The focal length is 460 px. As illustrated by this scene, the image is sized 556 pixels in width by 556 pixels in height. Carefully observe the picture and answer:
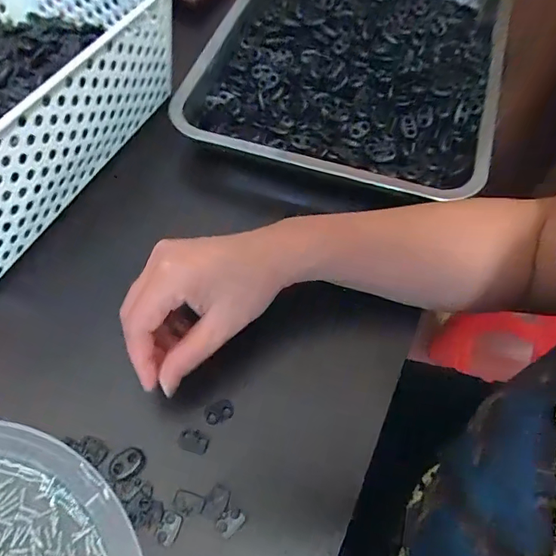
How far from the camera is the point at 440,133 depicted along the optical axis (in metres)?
0.44

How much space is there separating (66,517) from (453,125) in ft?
1.44

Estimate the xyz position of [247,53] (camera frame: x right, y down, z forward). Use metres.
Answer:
(-0.032, -0.224, 0.470)

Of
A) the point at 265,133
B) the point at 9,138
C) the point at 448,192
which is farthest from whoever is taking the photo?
the point at 265,133

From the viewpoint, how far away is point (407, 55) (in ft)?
1.57

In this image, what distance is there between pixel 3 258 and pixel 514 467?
35.0cm

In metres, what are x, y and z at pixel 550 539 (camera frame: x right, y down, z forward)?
(0.118, 0.115, 0.207)

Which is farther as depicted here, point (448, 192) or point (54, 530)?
point (448, 192)

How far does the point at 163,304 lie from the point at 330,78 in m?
0.31

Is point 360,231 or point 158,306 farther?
point 360,231

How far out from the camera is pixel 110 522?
253mm

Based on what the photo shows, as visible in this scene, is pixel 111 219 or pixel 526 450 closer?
pixel 526 450

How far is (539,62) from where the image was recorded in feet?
2.79

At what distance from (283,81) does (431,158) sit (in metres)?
0.16

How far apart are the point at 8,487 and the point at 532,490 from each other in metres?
0.28

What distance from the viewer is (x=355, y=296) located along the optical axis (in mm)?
348

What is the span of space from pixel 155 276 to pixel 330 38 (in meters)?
0.34

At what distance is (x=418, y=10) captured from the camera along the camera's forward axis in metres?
0.55

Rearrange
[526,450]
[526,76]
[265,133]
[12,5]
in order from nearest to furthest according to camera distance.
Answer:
1. [526,450]
2. [265,133]
3. [12,5]
4. [526,76]

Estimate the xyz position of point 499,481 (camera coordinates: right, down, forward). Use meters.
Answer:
(0.109, 0.101, 0.235)

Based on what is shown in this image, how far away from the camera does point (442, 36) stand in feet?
1.71

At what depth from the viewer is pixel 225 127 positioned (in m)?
0.43

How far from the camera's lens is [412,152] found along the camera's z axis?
42.6 cm
